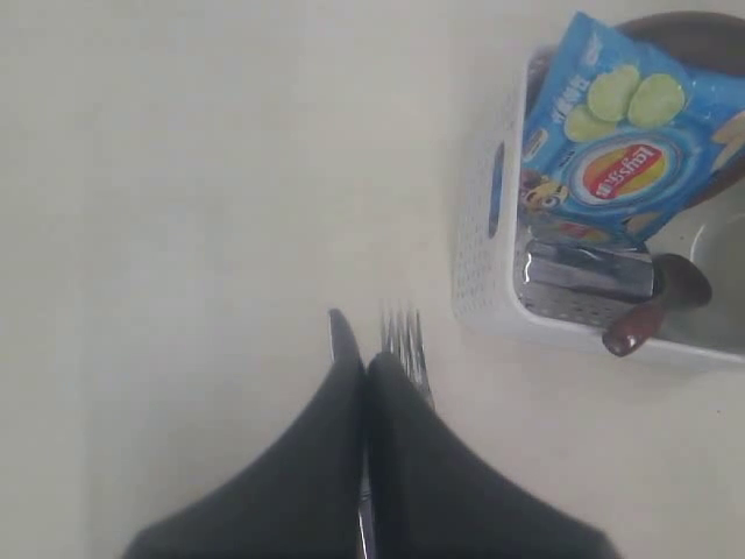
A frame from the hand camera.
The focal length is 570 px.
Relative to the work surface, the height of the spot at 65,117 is 0.0 cm.
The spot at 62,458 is 0.0 cm above the work surface.
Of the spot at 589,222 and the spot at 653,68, the spot at 653,68 is higher.
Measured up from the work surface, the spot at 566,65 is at 12.6 cm.
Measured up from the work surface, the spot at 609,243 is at 5.5 cm.
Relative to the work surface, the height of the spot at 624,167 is 8.1 cm.
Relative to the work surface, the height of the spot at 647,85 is 12.2 cm.
